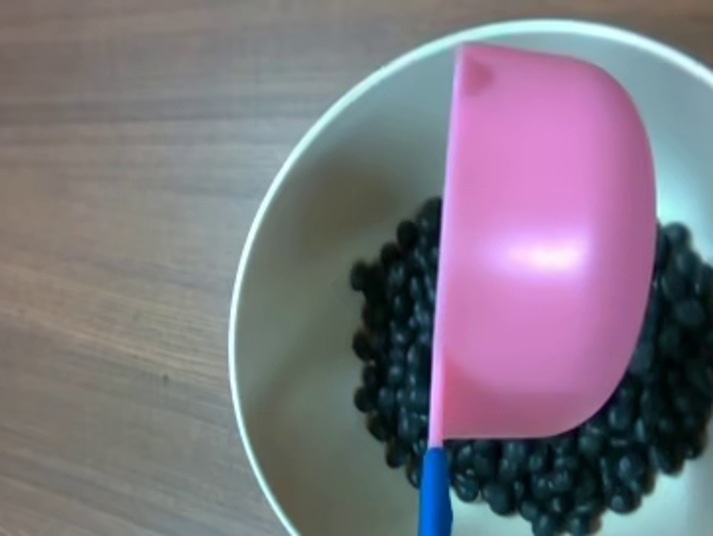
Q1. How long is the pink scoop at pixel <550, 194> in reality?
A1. I'd say 6 centimetres.

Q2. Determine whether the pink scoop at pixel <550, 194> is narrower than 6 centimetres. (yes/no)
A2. yes

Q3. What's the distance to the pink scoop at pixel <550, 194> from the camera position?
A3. Looks like 9 centimetres.

